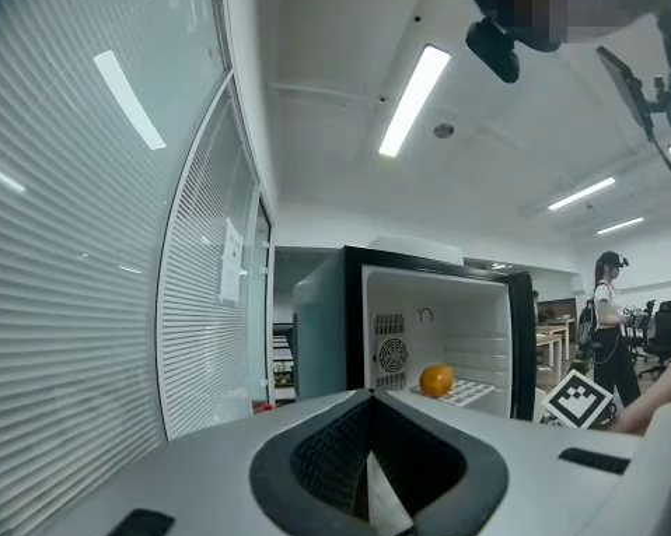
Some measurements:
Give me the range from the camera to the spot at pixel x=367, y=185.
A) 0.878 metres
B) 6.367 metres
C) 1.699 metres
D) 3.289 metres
D)
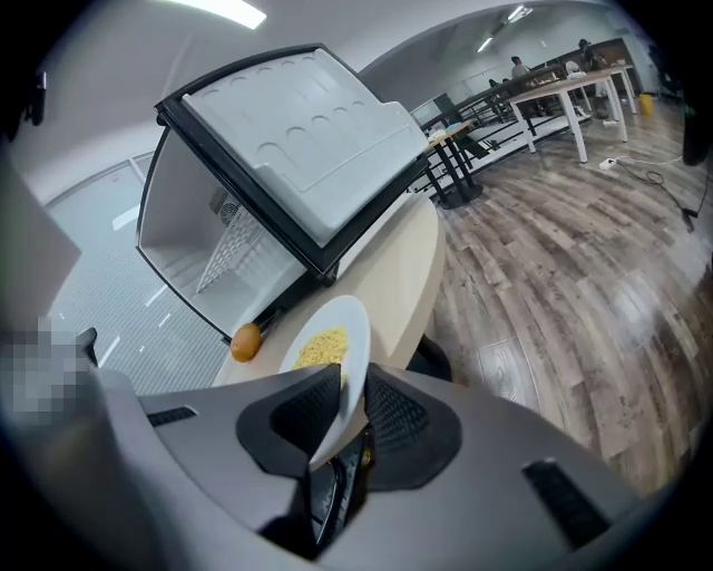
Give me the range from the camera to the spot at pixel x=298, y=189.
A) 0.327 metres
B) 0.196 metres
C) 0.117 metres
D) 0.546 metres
B)
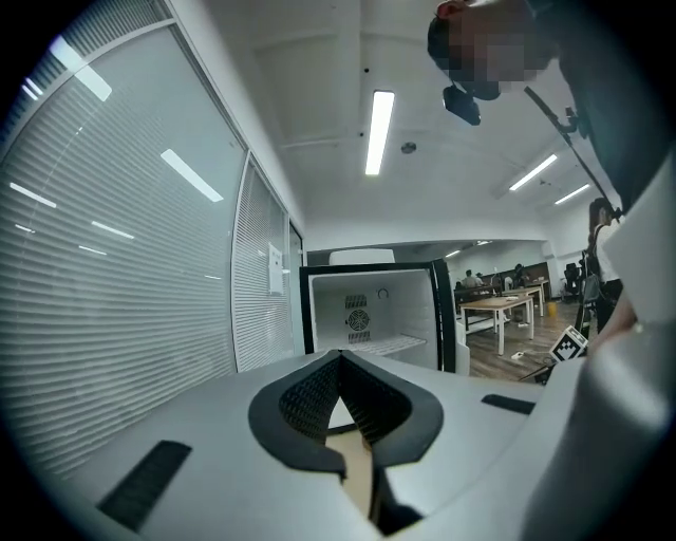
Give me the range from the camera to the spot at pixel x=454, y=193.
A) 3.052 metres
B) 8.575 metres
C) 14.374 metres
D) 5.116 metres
A)
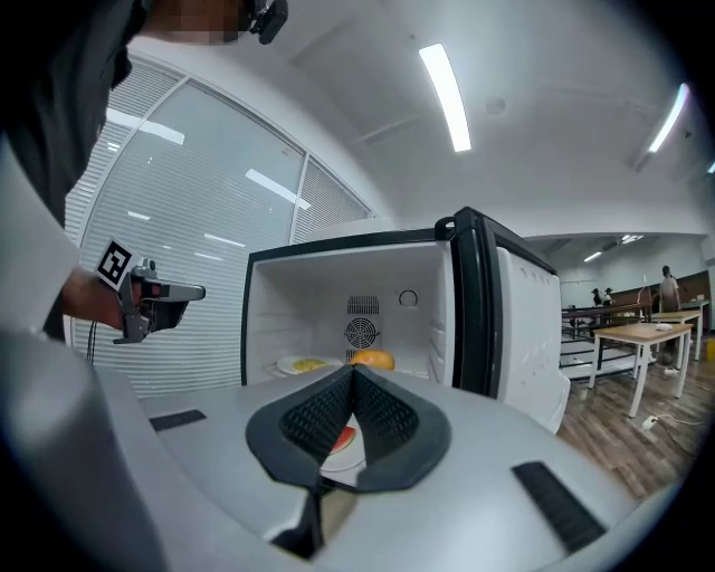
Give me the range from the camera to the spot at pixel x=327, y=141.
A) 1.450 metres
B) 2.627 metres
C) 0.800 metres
A)
